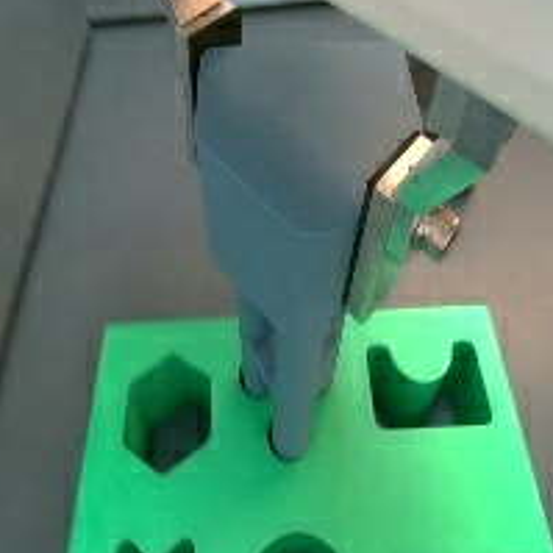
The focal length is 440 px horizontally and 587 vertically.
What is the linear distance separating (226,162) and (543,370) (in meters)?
0.268

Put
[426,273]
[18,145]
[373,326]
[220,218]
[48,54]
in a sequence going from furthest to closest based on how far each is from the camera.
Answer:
[48,54], [18,145], [426,273], [373,326], [220,218]

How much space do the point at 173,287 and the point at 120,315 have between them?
43mm

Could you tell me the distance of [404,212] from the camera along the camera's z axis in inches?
4.64

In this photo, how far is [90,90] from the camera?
1.507ft

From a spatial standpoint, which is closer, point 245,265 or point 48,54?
point 245,265

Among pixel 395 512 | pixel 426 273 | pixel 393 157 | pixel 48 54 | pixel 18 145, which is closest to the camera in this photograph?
pixel 393 157

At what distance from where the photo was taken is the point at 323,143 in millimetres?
130

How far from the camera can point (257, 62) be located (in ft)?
0.476

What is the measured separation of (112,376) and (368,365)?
0.494ft

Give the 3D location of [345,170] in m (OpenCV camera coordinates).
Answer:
(0.020, -0.022, 0.125)

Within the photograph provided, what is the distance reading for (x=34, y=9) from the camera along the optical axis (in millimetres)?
442

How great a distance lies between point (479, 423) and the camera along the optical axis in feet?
0.808

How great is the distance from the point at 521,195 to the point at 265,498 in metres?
0.292

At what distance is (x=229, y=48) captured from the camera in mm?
148

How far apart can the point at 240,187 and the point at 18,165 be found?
0.333m

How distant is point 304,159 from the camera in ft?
0.418

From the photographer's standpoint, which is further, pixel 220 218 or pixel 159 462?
pixel 159 462

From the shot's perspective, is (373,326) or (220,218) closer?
(220,218)

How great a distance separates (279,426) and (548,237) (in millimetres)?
269

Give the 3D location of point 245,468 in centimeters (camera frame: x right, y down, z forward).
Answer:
(-1.6, 7.4, 22.2)

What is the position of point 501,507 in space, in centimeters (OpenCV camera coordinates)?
(10.9, 8.4, 21.2)

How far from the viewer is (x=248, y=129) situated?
0.133m
